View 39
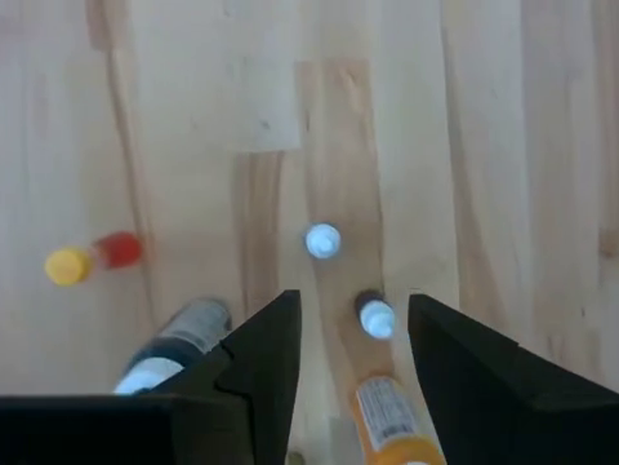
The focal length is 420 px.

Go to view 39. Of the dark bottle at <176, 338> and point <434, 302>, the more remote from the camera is the dark bottle at <176, 338>.
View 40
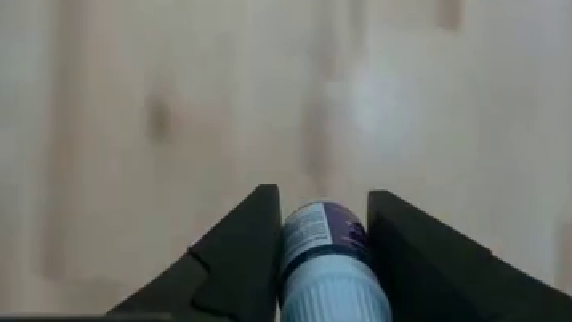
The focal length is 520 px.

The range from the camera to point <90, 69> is 8.5 in.
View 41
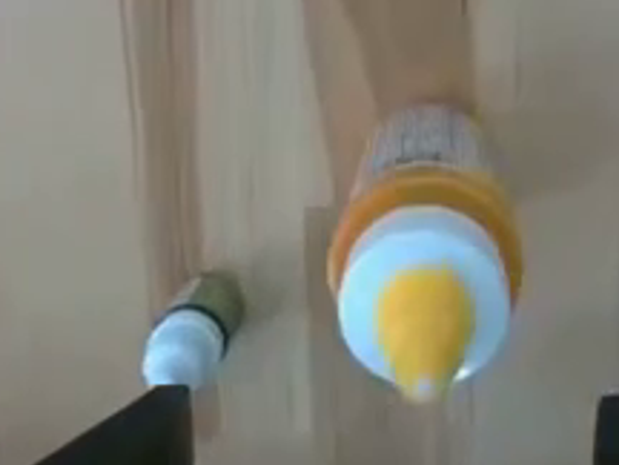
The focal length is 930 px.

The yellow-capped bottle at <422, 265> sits 5.6 in from the camera.
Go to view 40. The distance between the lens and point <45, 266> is 8.6 in.
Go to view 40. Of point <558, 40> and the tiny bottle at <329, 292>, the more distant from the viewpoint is point <558, 40>.
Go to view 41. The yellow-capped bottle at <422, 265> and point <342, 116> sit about 3.9 in from each other.
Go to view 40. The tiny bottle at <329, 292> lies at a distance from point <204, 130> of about 5.8 in.
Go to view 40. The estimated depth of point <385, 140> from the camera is 8.7 in.
